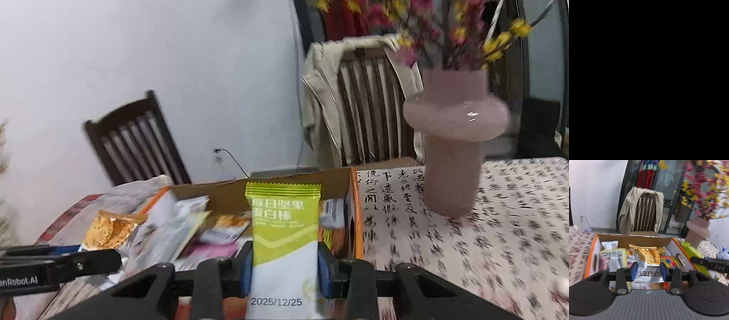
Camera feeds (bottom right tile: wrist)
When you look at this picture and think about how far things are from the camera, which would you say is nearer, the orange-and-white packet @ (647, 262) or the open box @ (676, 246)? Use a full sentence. Comparing how far the orange-and-white packet @ (647, 262) and the open box @ (676, 246) are from the camera, the nearer is the orange-and-white packet.
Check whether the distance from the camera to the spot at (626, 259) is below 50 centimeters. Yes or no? yes
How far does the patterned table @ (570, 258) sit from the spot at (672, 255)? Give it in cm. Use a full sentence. The actual distance between the spot at (672, 255) and the patterned table @ (570, 258) is close to 41.7 centimeters.
